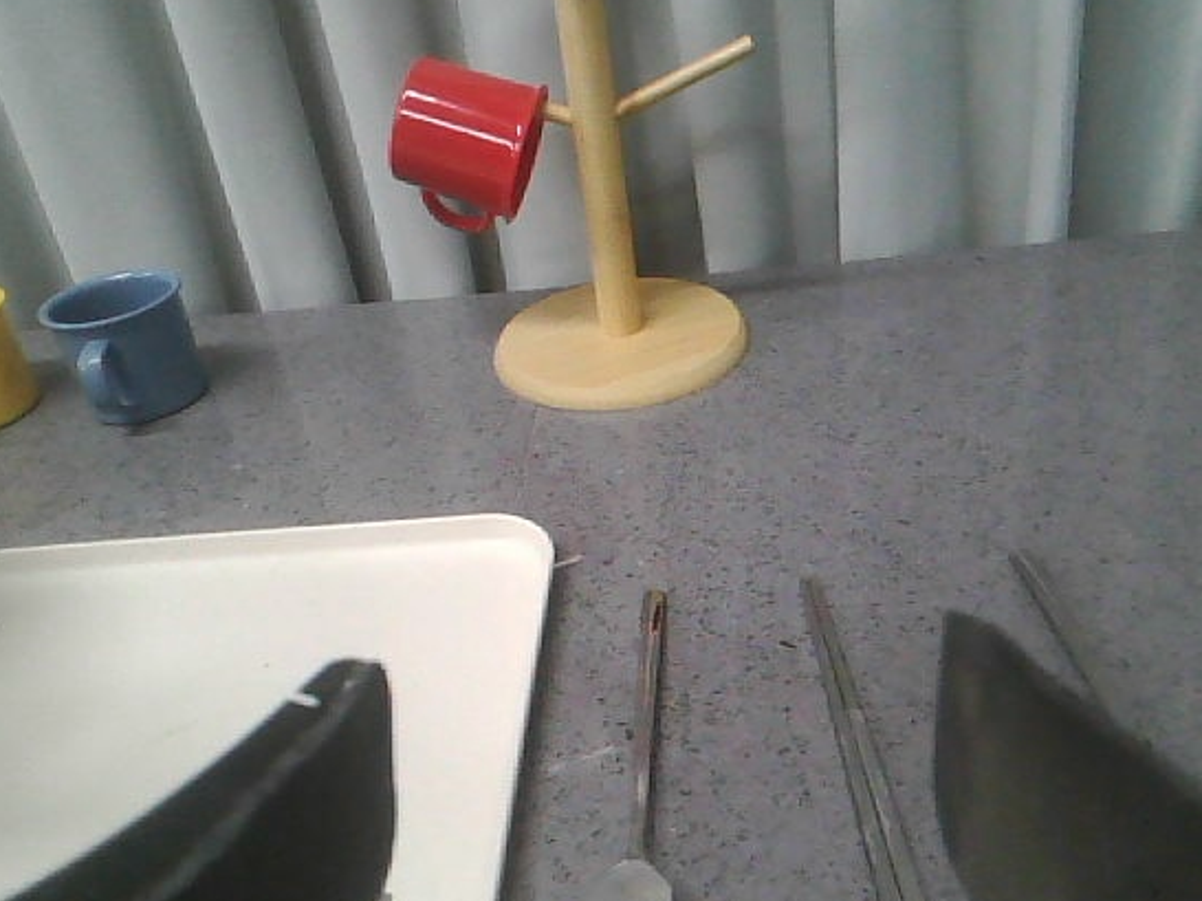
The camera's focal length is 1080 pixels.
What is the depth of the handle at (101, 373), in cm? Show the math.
Physical size: about 4.0 cm
Edge pixels: (89, 343), (115, 408)
Size in the image = sqrt((115 - 89)^2 + (408 - 343)^2) = 70 px
Distance from the camera = focal length * physical size / size in the image = 1080 * 4.0 / 70 = 61.7 cm
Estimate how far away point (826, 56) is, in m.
0.665
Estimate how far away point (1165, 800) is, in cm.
8.1
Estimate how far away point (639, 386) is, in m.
0.583
